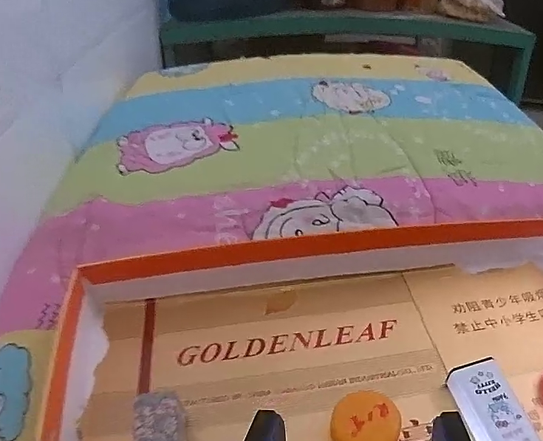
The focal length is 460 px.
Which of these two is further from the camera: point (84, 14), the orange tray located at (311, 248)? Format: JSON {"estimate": "point (84, 14)"}
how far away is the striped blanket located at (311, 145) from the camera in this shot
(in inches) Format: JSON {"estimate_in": 15.9}
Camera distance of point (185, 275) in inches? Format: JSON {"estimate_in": 9.8}
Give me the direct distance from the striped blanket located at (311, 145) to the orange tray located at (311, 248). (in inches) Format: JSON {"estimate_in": 6.9}
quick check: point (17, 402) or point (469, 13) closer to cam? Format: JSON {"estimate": "point (17, 402)"}
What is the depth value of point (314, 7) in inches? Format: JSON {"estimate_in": 36.3}
